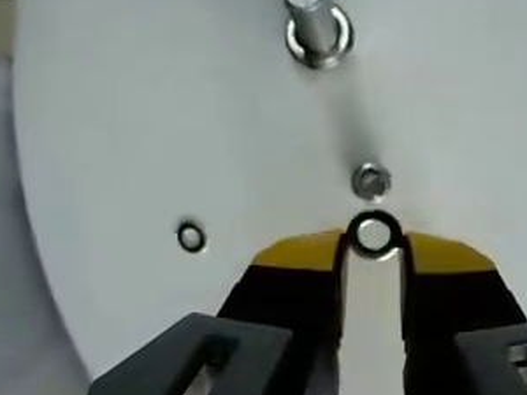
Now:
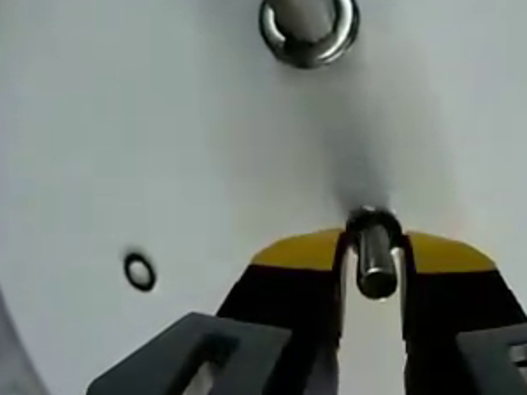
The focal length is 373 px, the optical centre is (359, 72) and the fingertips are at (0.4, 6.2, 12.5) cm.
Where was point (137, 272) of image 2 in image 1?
[189, 237]
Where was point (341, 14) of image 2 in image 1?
[341, 28]
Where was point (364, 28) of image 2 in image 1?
[360, 40]
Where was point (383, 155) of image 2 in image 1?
[382, 151]
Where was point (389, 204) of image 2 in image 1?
[389, 199]
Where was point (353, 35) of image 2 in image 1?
[350, 45]
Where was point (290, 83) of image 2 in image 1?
[305, 86]
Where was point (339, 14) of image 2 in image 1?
[340, 28]
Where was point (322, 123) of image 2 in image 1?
[331, 115]
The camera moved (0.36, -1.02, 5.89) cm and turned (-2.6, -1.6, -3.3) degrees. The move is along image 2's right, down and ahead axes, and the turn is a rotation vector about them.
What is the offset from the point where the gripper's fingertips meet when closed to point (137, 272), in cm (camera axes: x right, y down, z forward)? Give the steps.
Same point in image 1: (189, 237)
Lens distortion: too large to triangulate
Estimated depth ≈ 13.0 cm
Right of the camera ≈ -10.1 cm
Down from the camera ≈ 9.1 cm
From the fingertips = (right, down, depth) − fingertips = (-10.1, 9.1, 13.0) − (0.4, 6.2, 12.5) = (-10.5, 2.9, 0.5) cm
Between the fingers? no
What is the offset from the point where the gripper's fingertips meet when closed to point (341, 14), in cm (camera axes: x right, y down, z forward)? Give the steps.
Same point in image 1: (341, 28)
Lens distortion: small
Without the rotation = (341, 28) rotated by (2.6, 1.6, 3.3) degrees = (354, 10)
Disparity in x = 354 − 341 = 13 px
Pixels from centre = 354 − 359 = -5 px
Depth = (focal length × move right − pixels from centre × move ahead) / disparity = (373 × 0.36 − (-5) × 5.89) / 13 = (134.28 − (-29.45)) / 13 = 163.73 / 13 = 12.6 cm
Right of the camera = (x − centre x) × depth / focal length = (341 − 359) × 12.6 / 373 = -0.6 cm
Down from the camera = (y − centre y) × depth / focal length = (14 − 72) × 12.6 / 373 = -2.0 cm
From the fingertips = (right, down, depth) − fingertips = (-0.6, -2.0, 12.6) − (0.4, 6.2, 12.5) = (-1.0, -8.2, 0.1) cm
Between the fingers? no
